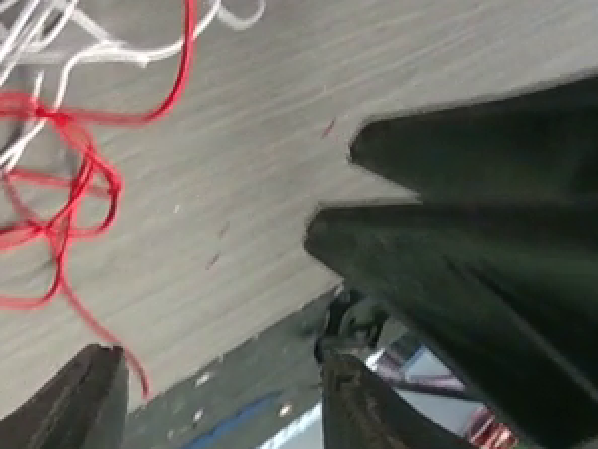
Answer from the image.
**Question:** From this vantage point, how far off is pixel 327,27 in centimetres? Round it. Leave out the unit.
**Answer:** 29

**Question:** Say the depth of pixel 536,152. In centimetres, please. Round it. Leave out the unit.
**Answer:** 20

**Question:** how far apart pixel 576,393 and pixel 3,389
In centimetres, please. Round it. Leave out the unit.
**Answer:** 19

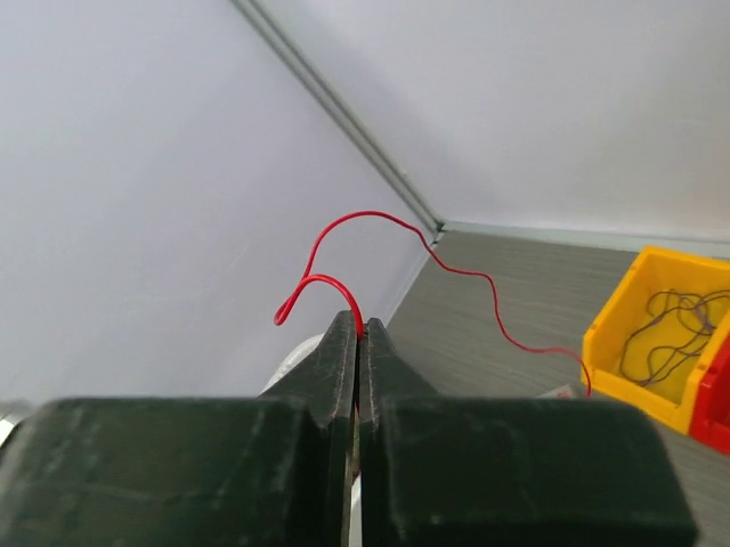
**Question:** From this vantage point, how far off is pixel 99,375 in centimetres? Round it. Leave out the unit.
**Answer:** 65

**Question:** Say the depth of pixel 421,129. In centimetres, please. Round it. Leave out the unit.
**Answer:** 73

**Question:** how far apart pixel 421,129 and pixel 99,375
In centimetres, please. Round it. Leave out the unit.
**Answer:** 62

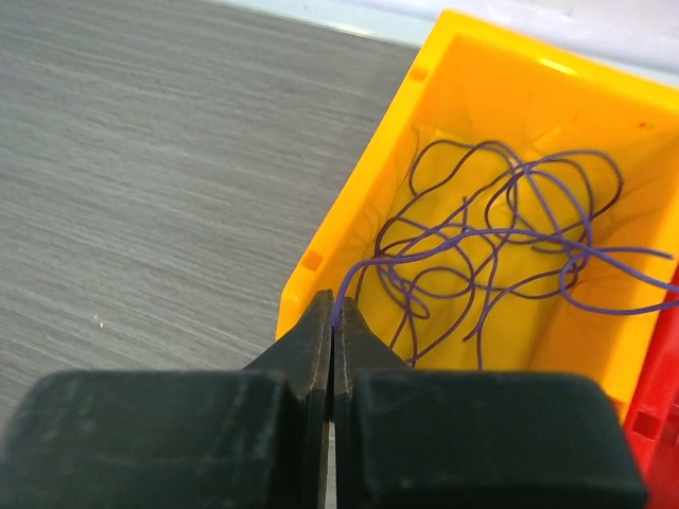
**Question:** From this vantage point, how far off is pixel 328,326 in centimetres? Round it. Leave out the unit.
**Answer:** 11

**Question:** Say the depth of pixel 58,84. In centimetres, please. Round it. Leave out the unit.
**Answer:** 28

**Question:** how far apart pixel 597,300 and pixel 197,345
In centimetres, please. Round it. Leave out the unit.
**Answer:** 20

